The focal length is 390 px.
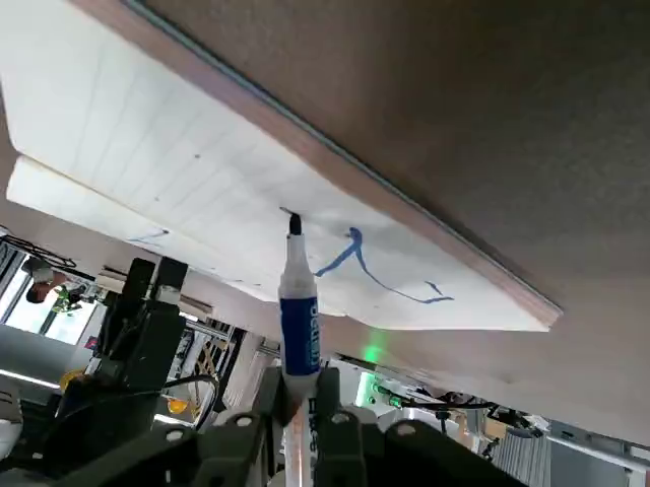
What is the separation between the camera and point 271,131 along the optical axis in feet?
0.33

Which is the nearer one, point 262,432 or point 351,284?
point 262,432

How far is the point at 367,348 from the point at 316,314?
48.6 centimetres

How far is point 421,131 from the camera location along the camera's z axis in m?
0.09

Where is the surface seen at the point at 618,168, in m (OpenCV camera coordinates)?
(0.060, -0.016, 0.080)

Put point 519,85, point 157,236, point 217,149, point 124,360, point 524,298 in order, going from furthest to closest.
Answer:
point 124,360 > point 157,236 > point 524,298 > point 217,149 > point 519,85

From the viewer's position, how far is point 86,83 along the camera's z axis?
0.10 metres

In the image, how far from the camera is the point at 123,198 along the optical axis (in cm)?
18.7

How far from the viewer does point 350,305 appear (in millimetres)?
243

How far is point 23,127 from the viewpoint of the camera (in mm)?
144

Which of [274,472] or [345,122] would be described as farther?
[274,472]

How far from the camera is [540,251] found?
124 mm

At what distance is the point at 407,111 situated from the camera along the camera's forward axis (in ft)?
0.28

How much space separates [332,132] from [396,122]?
1.8 cm

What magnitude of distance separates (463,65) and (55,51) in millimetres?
94

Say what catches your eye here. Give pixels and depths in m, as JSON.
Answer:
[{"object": "marker", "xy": [298, 304], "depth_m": 0.132}]

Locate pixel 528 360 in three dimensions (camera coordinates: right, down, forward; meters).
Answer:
(0.147, 0.084, 0.285)

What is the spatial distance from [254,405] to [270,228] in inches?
2.76
